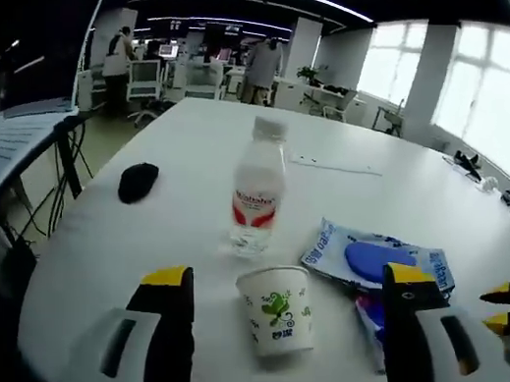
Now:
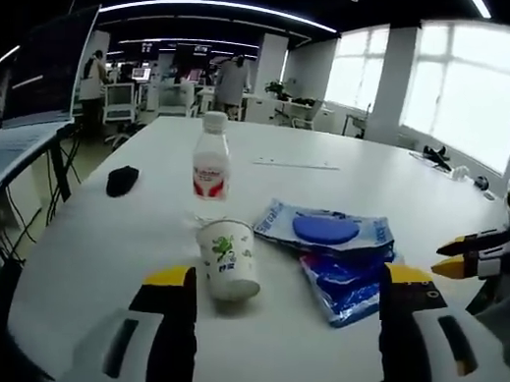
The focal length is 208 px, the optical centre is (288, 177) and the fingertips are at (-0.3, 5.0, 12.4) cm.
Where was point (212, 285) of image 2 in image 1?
[261, 347]
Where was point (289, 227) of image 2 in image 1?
[341, 256]
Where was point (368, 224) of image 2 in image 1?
[424, 257]
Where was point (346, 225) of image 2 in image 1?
[402, 257]
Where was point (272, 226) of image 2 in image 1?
[322, 255]
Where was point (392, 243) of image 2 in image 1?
[452, 288]
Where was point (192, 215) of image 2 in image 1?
[225, 236]
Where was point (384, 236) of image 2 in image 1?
[445, 278]
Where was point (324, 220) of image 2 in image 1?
[379, 249]
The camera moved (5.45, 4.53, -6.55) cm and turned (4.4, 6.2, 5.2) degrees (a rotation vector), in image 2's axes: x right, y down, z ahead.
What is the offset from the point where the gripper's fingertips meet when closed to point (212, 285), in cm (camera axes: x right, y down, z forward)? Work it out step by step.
Match in image 1: (261, 347)
Lens distortion: too large to triangulate
Estimated depth ≈ 17.9 cm
Right of the camera ≈ -7.6 cm
Down from the camera ≈ 10.9 cm
From the fingertips = (right, down, depth) - fingertips = (-7.6, 10.9, 17.9) - (-0.3, 5.0, 12.4) = (-7.3, 5.9, 5.5) cm
Is that point where the fingertips would close? no
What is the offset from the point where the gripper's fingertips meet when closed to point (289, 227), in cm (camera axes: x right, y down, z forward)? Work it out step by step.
Match in image 1: (341, 256)
Lens distortion: too large to triangulate
Estimated depth ≈ 33.1 cm
Right of the camera ≈ 0.2 cm
Down from the camera ≈ 8.2 cm
From the fingertips = (right, down, depth) - fingertips = (0.2, 8.2, 33.1) - (-0.3, 5.0, 12.4) = (0.5, 3.2, 20.7) cm
Is that point where the fingertips would close? no
